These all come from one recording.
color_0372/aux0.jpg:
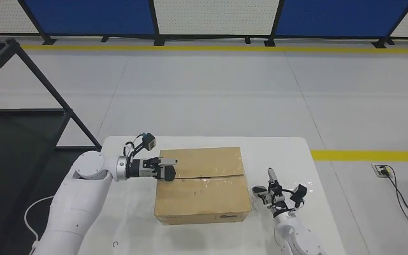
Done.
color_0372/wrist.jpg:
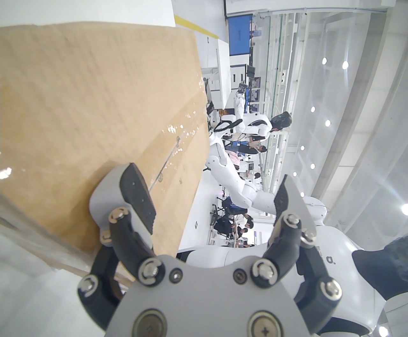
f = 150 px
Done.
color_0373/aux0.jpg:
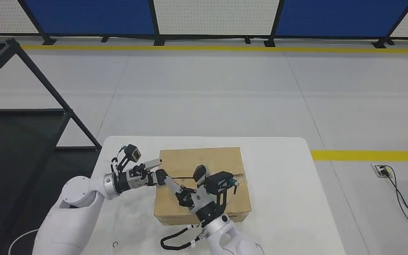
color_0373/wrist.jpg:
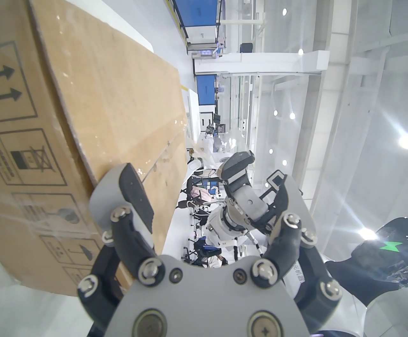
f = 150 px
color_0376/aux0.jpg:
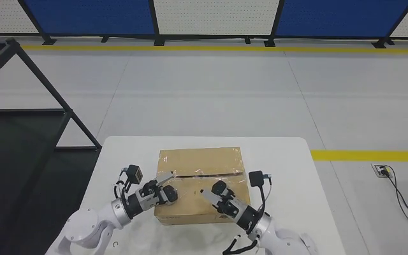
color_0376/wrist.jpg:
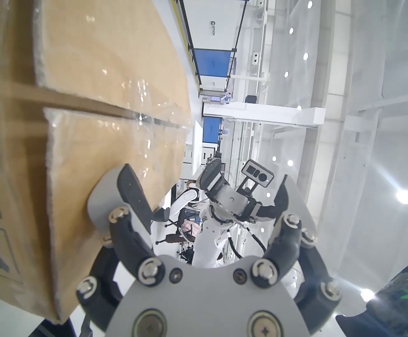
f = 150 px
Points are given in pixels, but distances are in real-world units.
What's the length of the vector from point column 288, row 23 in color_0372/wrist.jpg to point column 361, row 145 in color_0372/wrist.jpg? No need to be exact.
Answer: 19 feet.
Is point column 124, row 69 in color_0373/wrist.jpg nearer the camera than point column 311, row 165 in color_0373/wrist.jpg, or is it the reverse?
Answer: Point column 124, row 69 in color_0373/wrist.jpg.
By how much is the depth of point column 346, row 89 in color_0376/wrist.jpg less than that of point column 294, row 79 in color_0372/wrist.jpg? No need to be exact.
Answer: 3 feet.
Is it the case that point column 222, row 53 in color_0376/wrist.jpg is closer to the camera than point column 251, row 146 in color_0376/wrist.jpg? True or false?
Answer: True.
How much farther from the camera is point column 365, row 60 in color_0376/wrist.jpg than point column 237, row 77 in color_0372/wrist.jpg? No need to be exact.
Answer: 7 feet.
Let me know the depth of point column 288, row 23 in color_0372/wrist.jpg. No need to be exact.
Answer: 20 feet.
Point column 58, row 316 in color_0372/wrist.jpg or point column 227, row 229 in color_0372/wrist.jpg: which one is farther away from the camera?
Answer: Point column 227, row 229 in color_0372/wrist.jpg.
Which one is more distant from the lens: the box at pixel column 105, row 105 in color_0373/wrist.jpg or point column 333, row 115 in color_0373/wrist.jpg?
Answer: Point column 333, row 115 in color_0373/wrist.jpg.
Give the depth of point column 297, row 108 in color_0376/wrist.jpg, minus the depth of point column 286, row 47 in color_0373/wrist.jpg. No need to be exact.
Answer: 3 feet.
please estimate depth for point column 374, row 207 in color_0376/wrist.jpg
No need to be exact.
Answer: 13 feet.
